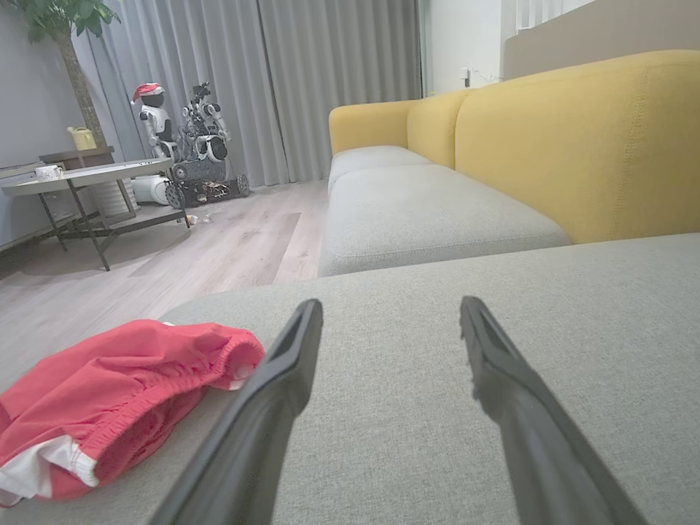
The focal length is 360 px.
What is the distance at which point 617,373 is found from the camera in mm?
274

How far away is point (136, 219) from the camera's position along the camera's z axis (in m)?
2.875

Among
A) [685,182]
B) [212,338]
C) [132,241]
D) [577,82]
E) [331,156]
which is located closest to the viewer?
[212,338]

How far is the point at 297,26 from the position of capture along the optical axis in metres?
3.353

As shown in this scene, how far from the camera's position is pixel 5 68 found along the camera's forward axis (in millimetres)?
2451

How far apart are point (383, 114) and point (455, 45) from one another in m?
0.680

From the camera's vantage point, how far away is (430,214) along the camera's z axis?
0.851 meters

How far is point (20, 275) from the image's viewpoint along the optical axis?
1.946 m

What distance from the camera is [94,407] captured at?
26.7 cm

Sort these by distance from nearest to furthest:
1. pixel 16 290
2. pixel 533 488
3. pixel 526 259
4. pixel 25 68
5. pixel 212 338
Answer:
pixel 533 488
pixel 212 338
pixel 526 259
pixel 16 290
pixel 25 68

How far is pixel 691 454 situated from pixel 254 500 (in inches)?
12.01

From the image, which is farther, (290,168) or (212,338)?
(290,168)

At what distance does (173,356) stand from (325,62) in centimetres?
372.5

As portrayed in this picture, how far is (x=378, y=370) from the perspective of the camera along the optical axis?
12.85 inches

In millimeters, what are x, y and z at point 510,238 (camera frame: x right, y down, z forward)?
(347, -53, 742)

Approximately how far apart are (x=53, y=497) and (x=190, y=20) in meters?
4.030

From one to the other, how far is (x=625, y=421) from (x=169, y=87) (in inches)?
162.98

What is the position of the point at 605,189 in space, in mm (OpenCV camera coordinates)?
(528, -154, 687)

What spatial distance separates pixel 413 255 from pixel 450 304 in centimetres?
33.6

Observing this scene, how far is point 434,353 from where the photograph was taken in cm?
33.4

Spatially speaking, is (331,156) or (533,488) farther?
(331,156)

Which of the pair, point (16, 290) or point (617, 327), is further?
point (16, 290)

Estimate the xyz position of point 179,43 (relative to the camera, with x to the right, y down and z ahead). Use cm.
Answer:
(-152.7, -196.8, 338.7)
